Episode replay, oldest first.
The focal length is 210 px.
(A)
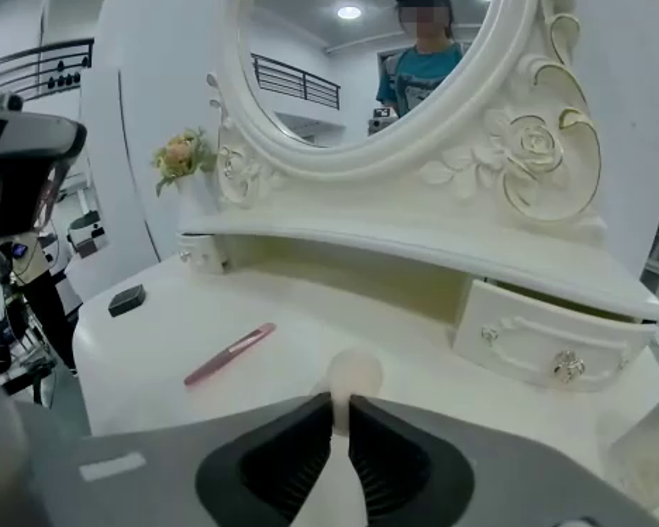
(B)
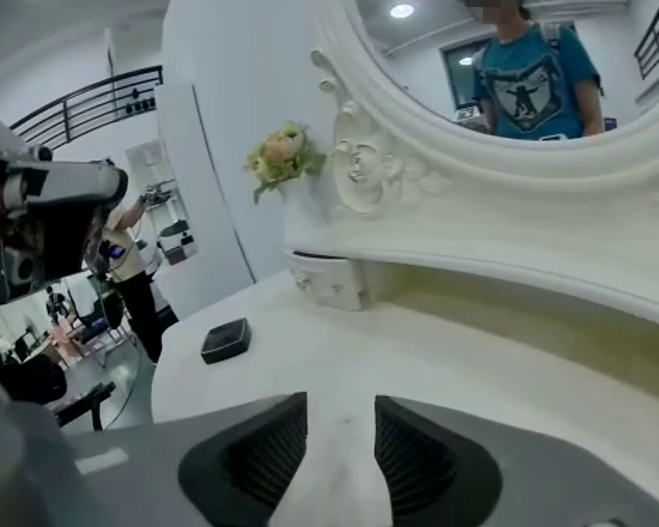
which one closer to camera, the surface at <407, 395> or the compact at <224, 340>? The surface at <407, 395>.
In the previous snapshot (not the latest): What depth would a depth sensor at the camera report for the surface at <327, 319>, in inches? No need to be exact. 9 in.
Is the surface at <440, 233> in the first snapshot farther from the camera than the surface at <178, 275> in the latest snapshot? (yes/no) No.
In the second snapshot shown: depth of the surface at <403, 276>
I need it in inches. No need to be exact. 12 in.
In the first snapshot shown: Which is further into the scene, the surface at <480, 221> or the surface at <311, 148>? The surface at <311, 148>.
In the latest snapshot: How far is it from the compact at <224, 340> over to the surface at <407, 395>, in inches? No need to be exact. 9 in.
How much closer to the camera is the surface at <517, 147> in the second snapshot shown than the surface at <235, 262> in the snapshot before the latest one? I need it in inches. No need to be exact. 9 in.
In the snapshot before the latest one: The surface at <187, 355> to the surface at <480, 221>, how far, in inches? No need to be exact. 15 in.
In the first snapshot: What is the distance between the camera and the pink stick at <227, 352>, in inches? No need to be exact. 7 in.
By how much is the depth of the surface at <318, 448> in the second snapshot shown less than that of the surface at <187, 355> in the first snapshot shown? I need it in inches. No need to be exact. 3 in.
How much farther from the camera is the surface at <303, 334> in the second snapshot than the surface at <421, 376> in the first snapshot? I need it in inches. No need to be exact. 5 in.
